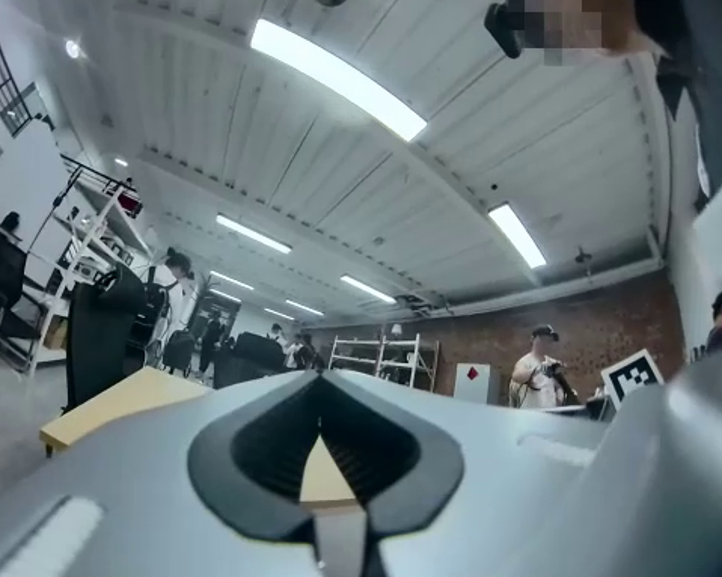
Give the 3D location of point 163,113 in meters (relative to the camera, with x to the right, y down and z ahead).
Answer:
(-1.521, -1.384, 1.073)

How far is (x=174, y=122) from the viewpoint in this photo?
1163mm

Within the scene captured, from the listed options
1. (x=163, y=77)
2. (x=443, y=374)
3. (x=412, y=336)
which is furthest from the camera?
(x=412, y=336)

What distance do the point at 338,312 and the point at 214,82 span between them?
3952 mm

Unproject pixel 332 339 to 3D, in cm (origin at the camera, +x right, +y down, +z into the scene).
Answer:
(-56.4, 104.9, 456.8)

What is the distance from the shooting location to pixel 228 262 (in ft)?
10.89

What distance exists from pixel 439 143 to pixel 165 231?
391.3 cm

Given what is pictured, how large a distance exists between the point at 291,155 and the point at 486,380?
274.9 centimetres

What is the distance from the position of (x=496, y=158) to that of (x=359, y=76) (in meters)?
1.03

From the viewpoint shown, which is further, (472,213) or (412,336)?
(412,336)

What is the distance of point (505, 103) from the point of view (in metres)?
0.92

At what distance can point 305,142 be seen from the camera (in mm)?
1362

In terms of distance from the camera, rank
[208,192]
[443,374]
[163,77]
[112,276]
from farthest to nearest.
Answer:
[443,374]
[208,192]
[163,77]
[112,276]

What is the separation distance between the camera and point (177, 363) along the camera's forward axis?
148.6 cm

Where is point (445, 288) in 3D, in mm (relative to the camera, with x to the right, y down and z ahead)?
(1165, 10, 3125)

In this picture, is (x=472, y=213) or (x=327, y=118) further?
(x=472, y=213)

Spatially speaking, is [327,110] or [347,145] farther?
[347,145]

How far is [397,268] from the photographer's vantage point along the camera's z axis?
113.11 inches

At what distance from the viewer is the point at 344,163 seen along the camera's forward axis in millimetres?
1508

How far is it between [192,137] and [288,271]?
231.0 cm

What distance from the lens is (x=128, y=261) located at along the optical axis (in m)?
1.64

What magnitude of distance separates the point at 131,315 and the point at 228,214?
7.093 feet

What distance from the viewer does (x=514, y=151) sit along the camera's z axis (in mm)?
1177
